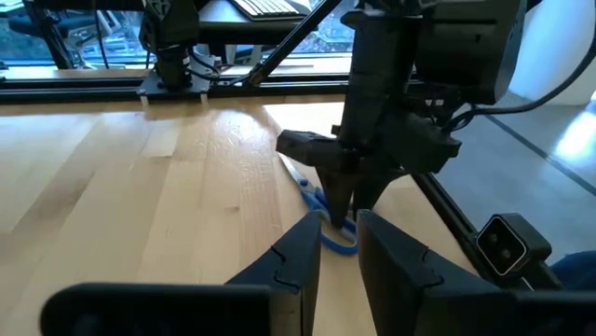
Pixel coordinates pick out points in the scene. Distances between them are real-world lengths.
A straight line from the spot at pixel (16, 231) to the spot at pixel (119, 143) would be 7.0 inches long.
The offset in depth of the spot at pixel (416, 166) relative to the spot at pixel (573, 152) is -72.1 inches.
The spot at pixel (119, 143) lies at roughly 18.0 inches from the camera.
